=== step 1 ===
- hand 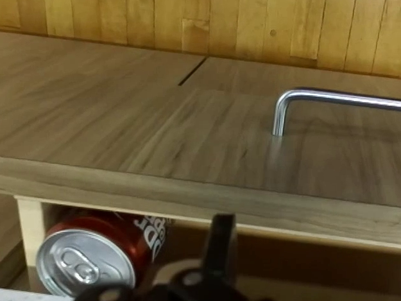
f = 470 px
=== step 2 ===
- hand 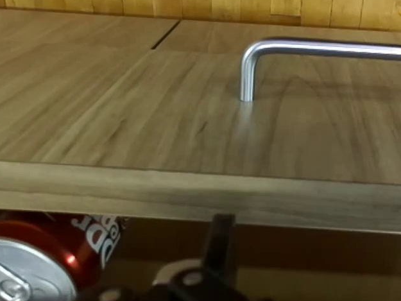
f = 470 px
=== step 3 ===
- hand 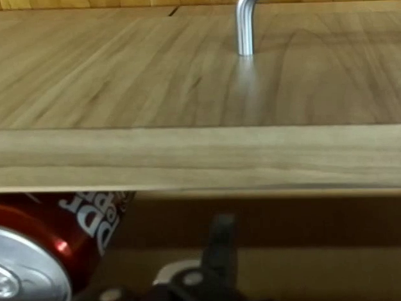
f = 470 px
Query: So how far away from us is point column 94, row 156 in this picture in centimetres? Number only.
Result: 14.8
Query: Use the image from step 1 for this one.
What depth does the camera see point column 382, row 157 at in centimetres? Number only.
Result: 26.1
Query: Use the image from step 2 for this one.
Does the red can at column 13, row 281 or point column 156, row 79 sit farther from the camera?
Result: point column 156, row 79
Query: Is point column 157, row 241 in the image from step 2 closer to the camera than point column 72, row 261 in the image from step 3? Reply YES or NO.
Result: NO
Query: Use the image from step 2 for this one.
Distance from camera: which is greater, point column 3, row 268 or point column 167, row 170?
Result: point column 3, row 268
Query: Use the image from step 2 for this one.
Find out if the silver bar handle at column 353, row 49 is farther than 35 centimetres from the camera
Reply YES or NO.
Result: NO
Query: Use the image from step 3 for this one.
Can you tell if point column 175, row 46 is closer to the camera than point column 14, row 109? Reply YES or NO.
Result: NO
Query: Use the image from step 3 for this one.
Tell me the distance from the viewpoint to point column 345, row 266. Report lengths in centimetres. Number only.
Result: 25.2
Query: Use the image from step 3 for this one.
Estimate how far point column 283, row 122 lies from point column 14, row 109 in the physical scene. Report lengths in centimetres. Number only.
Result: 8.7
